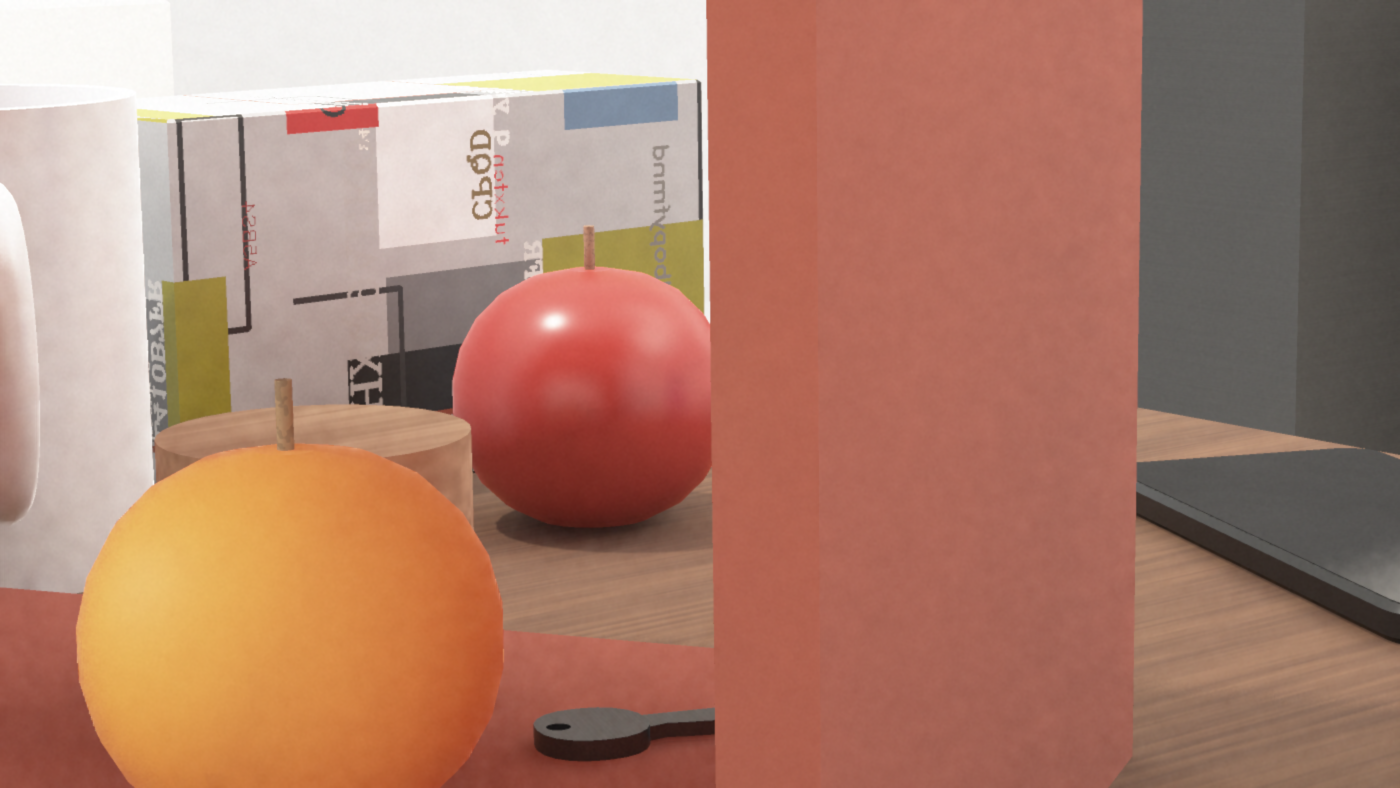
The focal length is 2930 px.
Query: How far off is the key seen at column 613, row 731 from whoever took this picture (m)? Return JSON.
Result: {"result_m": 0.465}
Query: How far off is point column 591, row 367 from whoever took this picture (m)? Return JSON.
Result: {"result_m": 0.654}
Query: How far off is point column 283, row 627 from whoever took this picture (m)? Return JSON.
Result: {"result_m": 0.396}
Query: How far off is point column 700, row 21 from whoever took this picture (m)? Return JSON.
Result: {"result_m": 4.186}
